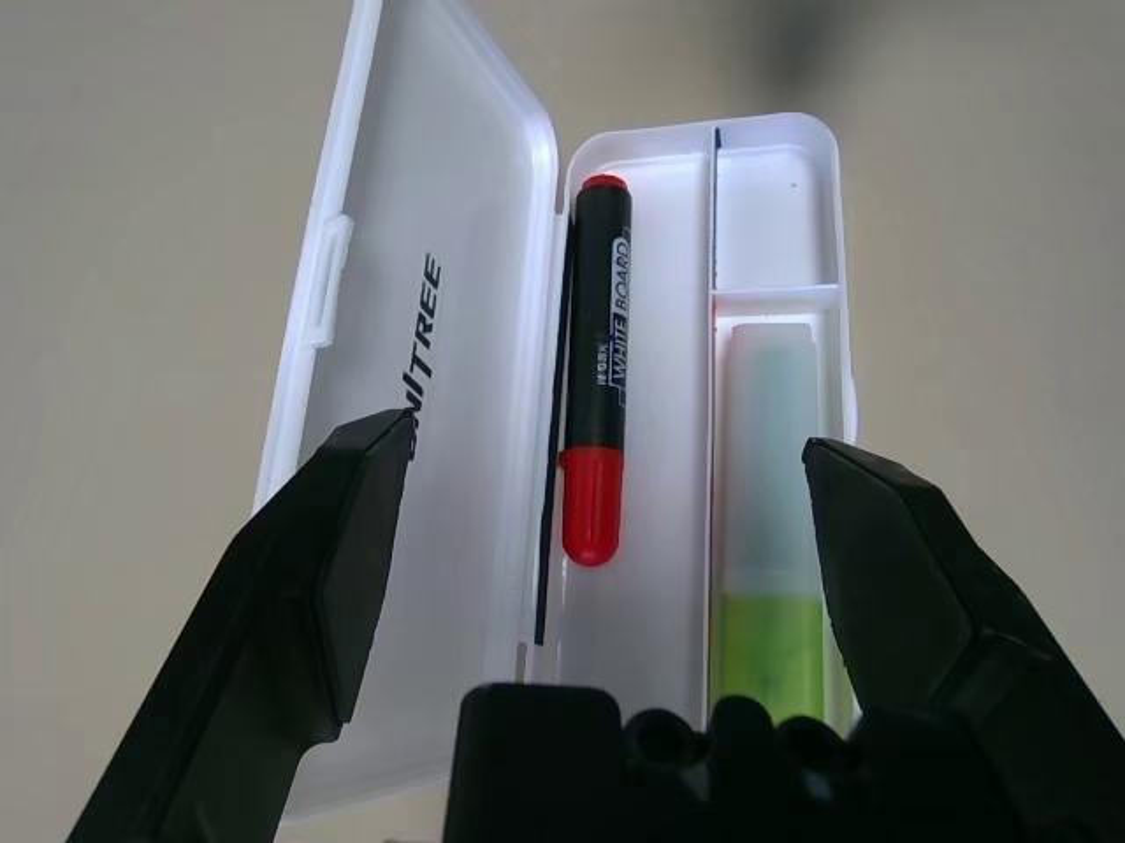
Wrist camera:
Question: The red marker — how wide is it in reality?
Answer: Just about 0.7 inches.

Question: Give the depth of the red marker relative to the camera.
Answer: Maybe 8.1 inches.

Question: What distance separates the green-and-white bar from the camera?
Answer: I'd say 7.4 inches.

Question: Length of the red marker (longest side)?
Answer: It's 5.0 inches long.

